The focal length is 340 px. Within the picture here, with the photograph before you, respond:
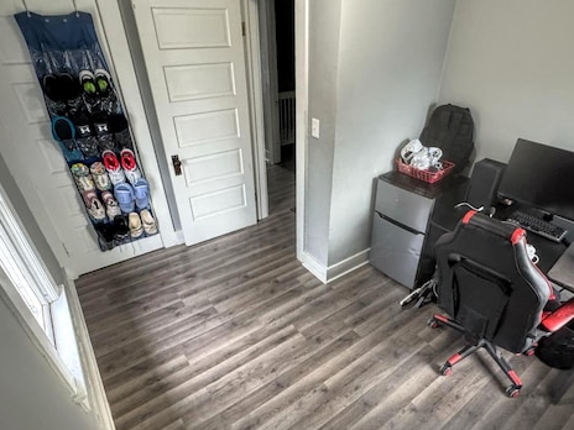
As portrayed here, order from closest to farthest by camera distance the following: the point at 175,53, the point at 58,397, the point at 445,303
the point at 58,397 < the point at 445,303 < the point at 175,53

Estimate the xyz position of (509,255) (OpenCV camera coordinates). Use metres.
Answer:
(0.93, 0.17, 1.36)

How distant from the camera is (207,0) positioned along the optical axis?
99.5 inches

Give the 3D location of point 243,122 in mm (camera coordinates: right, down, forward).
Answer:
(-350, -756, 3014)

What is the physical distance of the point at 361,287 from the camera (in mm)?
2661

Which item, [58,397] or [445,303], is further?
[445,303]

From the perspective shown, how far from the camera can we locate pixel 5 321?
968 millimetres

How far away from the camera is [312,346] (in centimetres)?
216

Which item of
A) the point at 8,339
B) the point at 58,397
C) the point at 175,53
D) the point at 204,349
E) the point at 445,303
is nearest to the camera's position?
the point at 8,339

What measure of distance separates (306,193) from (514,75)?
157cm

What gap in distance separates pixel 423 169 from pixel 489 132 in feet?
1.78

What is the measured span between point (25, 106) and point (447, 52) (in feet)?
9.22

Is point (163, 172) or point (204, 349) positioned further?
point (163, 172)

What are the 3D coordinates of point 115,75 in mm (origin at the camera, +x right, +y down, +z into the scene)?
(-1133, -917, 2518)

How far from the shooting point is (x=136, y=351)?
2.18m

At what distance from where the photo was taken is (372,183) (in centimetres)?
259

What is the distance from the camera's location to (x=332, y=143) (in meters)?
2.26

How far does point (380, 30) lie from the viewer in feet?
6.90

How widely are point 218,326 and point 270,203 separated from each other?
1.81 meters

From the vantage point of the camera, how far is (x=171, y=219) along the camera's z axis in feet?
10.3

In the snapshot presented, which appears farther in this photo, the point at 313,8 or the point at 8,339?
the point at 313,8

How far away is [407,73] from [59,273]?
2.81m

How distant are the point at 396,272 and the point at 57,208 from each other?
2537mm
